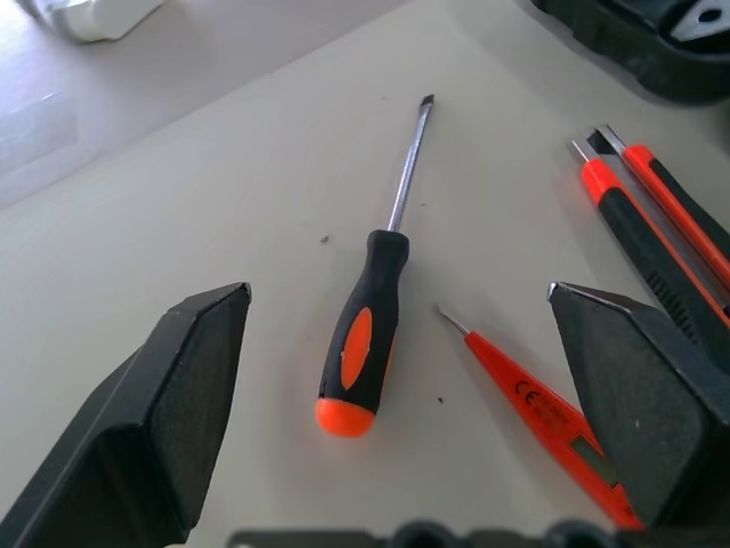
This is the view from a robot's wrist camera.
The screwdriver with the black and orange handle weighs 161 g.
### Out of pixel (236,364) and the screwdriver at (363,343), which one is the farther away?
The screwdriver at (363,343)

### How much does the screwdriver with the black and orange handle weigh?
161 g

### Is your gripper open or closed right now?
It is open.

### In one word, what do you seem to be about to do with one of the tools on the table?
Grasping

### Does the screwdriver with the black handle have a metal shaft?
Yes, it has a shiny metal shaft.

